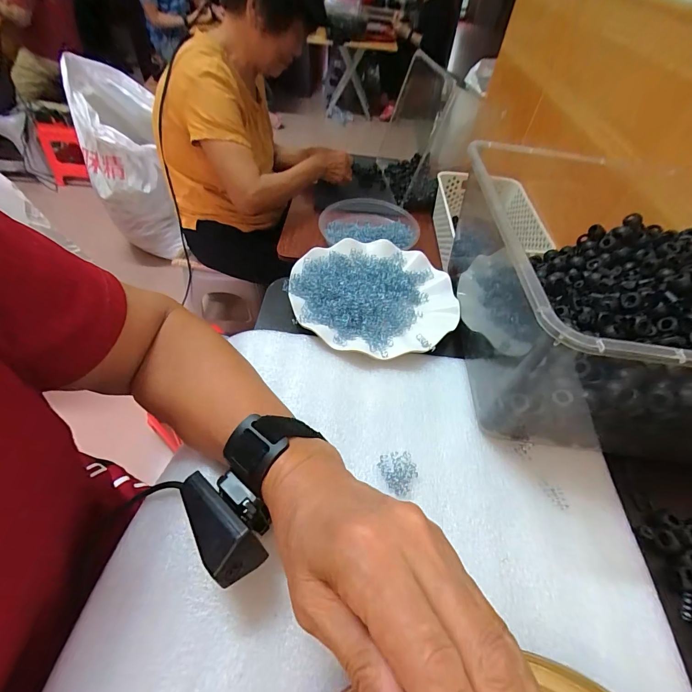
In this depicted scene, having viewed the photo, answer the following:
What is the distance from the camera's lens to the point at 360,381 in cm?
34.1

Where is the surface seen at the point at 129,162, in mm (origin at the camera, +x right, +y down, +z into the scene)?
(-794, -670, 1313)

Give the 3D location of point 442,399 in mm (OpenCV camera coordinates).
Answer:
(90, 50, 334)

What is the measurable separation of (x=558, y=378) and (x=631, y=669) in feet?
0.593

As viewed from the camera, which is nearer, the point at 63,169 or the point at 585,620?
the point at 585,620

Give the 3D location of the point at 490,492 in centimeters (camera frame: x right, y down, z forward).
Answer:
(11.4, 11.6, 28.4)

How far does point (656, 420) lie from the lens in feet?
0.853

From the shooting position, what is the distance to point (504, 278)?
41.6cm

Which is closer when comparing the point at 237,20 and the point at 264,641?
the point at 264,641

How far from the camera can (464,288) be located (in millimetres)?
419

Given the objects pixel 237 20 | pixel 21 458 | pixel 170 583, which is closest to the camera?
pixel 21 458

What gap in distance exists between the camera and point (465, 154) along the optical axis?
111.1cm

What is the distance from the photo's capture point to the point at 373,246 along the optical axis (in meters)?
0.464

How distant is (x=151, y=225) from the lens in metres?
1.396

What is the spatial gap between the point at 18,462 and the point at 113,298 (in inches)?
4.74

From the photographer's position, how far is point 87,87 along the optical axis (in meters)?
1.281

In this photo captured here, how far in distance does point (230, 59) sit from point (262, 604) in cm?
103.4

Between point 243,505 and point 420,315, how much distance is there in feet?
0.893

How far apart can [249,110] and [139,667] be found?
985mm

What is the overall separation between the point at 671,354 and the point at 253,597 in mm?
279

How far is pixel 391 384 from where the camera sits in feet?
1.123

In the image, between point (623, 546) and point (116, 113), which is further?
point (116, 113)

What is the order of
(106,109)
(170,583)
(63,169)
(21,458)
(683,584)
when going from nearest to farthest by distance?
(21,458)
(170,583)
(683,584)
(106,109)
(63,169)
